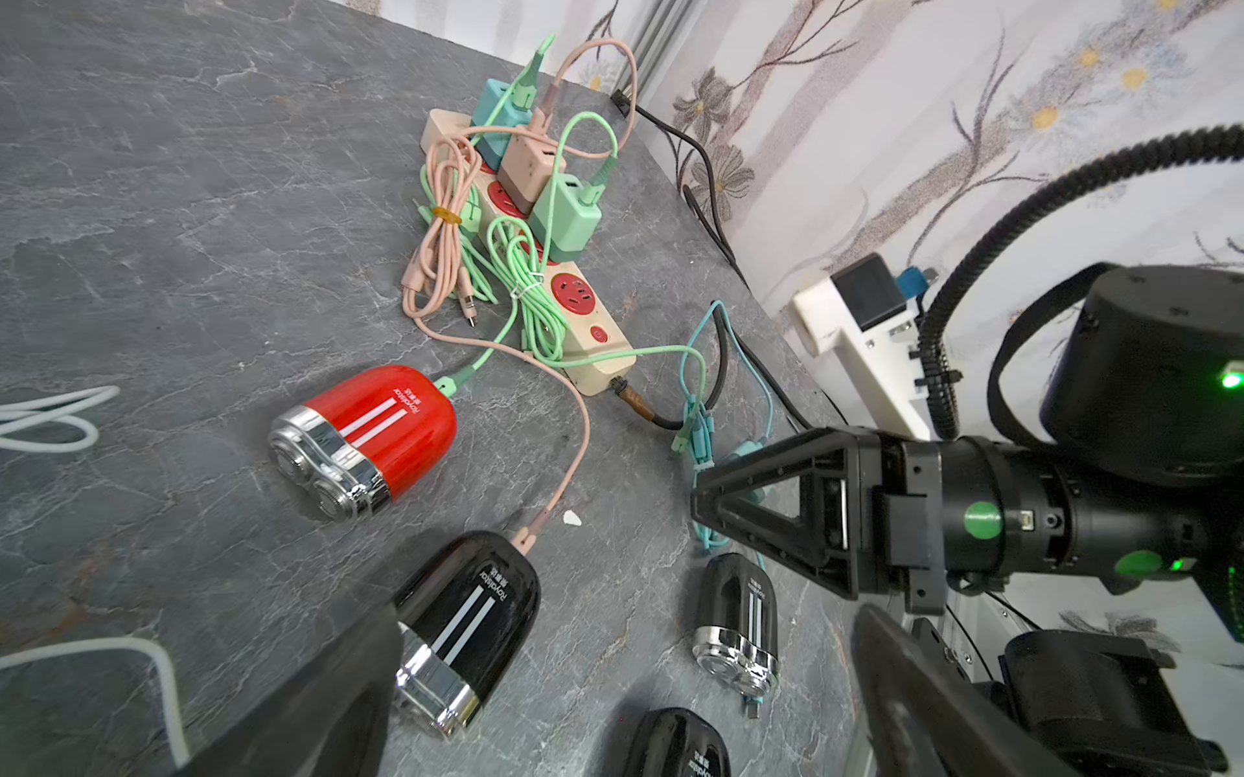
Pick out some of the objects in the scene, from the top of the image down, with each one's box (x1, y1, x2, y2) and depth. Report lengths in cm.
1. pink charging cable: [401, 39, 638, 555]; 27.2 cm
2. green charging cable: [451, 111, 707, 417]; 29.0 cm
3. green charger: [528, 156, 617, 262]; 30.7 cm
4. green charging cable: [418, 164, 498, 304]; 30.7 cm
5. white power strip: [544, 262, 636, 396]; 32.0 cm
6. black electric shaver: [394, 532, 540, 738]; 17.5 cm
7. black electric shaver: [692, 553, 778, 699]; 25.3 cm
8. white cable: [0, 636, 190, 769]; 14.1 cm

